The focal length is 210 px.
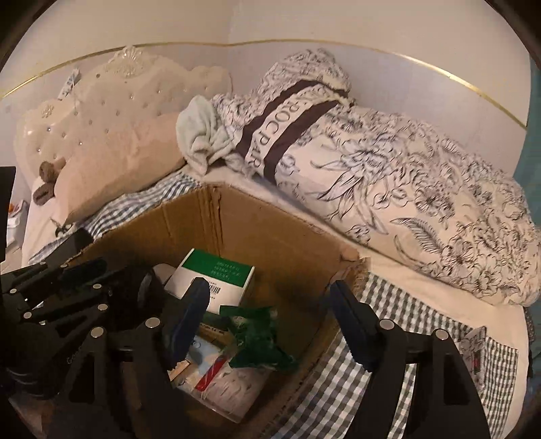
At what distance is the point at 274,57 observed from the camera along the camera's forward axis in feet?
3.45

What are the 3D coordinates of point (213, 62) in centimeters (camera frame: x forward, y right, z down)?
(120.1, -43.7, -126.9)

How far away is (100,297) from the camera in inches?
3.98

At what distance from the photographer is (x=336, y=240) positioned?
202 mm

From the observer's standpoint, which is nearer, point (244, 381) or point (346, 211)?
point (244, 381)

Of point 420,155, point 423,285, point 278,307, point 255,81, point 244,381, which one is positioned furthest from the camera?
point 255,81

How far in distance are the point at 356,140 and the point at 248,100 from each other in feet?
1.13

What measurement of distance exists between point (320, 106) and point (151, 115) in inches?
43.40

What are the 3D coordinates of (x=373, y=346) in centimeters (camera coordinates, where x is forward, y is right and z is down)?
(6.7, 4.2, 4.9)

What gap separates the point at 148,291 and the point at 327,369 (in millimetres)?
251

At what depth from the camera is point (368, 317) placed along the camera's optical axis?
0.263ft

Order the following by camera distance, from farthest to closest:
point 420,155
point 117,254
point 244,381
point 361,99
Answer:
point 361,99, point 420,155, point 117,254, point 244,381

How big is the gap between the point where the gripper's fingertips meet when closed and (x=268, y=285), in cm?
19.1

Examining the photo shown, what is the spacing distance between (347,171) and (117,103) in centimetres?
125.6

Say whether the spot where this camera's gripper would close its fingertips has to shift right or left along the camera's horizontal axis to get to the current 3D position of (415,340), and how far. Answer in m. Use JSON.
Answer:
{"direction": "right", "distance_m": 0.061}

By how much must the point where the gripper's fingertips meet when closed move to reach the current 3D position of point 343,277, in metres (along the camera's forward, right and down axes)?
(0.082, 0.077, 0.018)

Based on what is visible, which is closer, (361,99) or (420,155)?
(420,155)

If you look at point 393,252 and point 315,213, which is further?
point 315,213

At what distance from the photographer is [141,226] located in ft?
0.70

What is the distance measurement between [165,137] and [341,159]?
53.0 centimetres

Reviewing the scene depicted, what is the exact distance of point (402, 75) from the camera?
674 millimetres

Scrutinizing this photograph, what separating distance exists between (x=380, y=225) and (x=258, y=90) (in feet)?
2.10

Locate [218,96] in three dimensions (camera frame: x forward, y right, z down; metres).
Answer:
(0.581, -0.172, -0.433)

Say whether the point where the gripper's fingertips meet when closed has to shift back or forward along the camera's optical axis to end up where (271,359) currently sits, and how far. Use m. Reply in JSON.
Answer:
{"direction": "forward", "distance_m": 0.035}

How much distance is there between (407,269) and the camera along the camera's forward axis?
376mm

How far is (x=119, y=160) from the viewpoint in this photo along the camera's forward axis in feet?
1.48

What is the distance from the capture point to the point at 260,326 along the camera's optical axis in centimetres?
18.6
